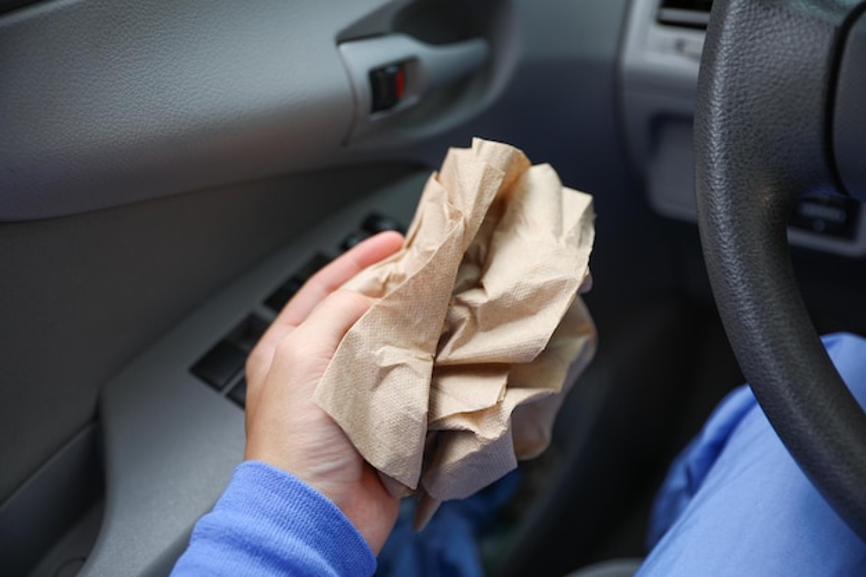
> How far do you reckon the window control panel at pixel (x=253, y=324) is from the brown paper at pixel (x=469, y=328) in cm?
about 19.8 cm
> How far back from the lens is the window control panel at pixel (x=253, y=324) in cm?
about 82.1 cm
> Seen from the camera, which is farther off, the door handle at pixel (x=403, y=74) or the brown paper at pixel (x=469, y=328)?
the door handle
